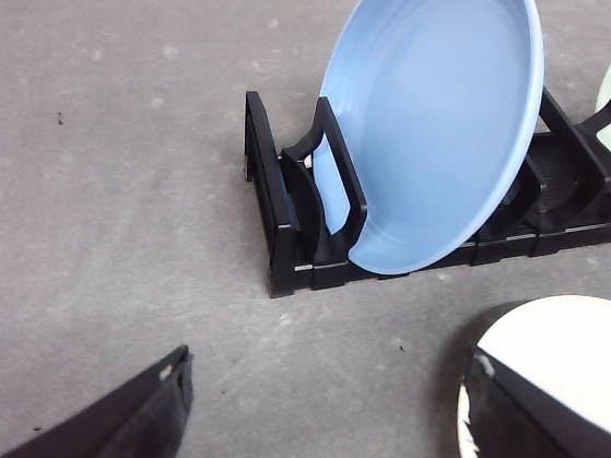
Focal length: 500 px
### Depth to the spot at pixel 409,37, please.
approximately 33.8 cm

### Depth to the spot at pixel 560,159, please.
approximately 41.7 cm

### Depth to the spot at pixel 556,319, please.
approximately 33.7 cm

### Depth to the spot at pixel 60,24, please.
approximately 49.7 cm

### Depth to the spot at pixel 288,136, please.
approximately 44.0 cm

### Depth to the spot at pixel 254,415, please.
approximately 29.4 cm

